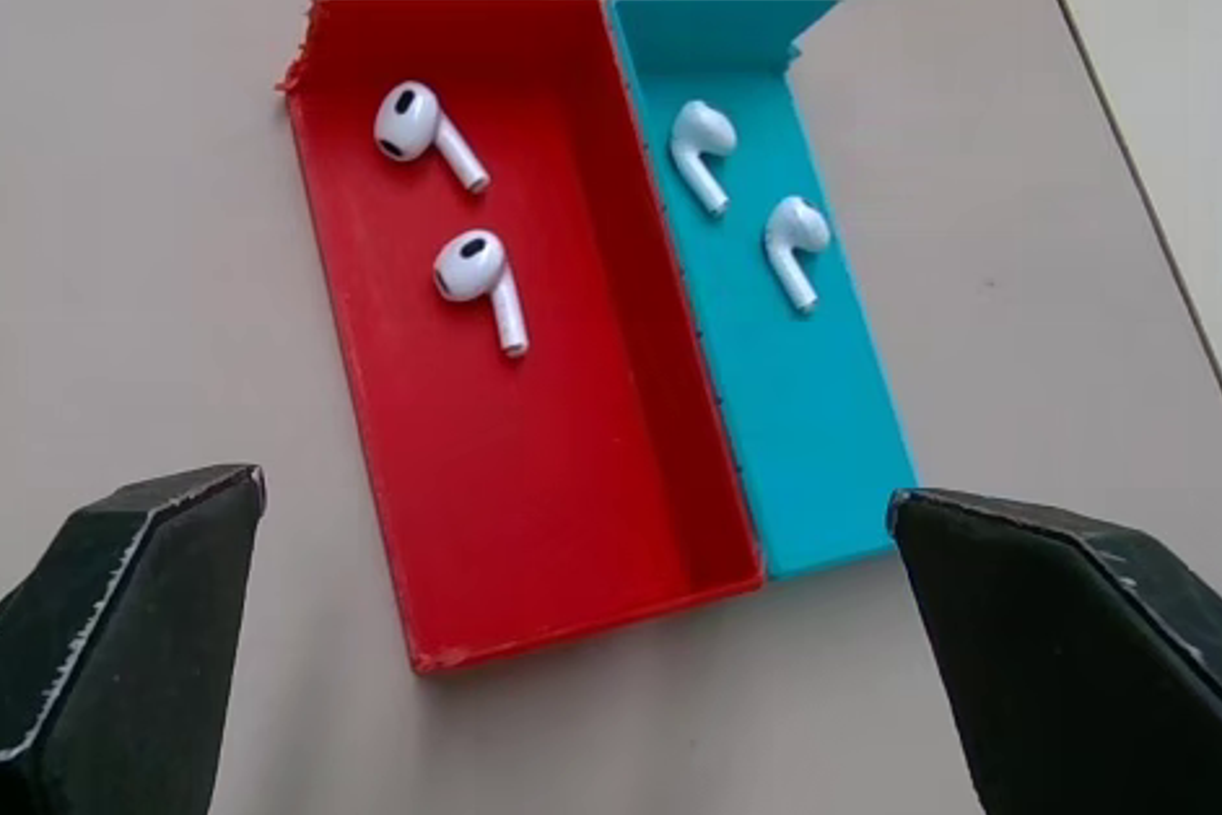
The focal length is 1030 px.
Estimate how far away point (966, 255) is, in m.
0.304
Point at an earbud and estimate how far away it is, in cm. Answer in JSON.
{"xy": [411, 120], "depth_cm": 23.7}
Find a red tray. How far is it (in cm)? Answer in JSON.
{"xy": [556, 486], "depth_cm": 23.8}
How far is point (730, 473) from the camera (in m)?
0.225
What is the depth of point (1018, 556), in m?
0.079
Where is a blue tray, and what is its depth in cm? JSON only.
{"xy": [810, 413], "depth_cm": 26.5}
